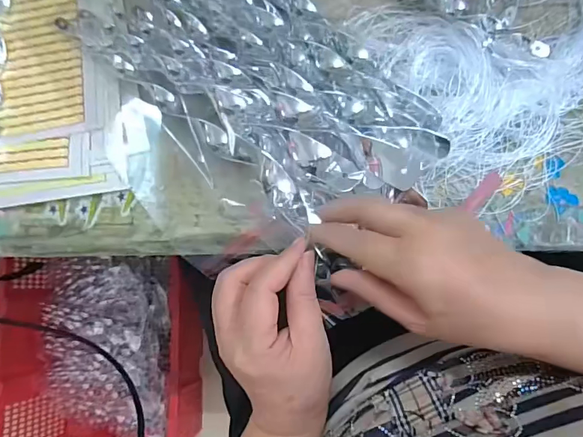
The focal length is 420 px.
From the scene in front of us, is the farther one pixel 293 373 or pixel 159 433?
pixel 159 433

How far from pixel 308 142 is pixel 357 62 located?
0.10 meters

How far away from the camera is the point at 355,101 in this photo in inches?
13.09

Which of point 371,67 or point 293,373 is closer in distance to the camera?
point 293,373

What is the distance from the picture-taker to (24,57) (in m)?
0.42

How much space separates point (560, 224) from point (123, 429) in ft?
2.99

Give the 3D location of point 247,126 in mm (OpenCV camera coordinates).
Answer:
(-30, -68, 325)

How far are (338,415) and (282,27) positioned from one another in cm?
31.4

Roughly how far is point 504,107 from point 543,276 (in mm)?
178

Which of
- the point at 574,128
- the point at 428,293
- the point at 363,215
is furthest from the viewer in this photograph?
the point at 574,128

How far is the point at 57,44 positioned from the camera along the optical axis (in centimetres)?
41.3

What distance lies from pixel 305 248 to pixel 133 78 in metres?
0.24

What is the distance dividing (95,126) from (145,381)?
0.60 metres

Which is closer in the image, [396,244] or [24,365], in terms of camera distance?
[396,244]

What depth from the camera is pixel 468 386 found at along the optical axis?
0.24 meters

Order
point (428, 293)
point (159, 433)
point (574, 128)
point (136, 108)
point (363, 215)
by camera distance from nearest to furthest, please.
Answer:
1. point (428, 293)
2. point (363, 215)
3. point (574, 128)
4. point (136, 108)
5. point (159, 433)

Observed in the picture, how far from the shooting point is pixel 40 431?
0.95 m

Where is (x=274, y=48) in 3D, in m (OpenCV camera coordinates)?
(-0.011, -0.142, 0.365)

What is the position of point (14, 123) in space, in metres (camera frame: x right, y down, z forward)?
(-0.234, -0.080, 0.409)

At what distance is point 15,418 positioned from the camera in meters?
0.91

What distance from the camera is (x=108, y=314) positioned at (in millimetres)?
869

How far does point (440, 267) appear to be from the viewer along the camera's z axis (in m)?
0.21

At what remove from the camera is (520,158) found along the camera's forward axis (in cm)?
32.6
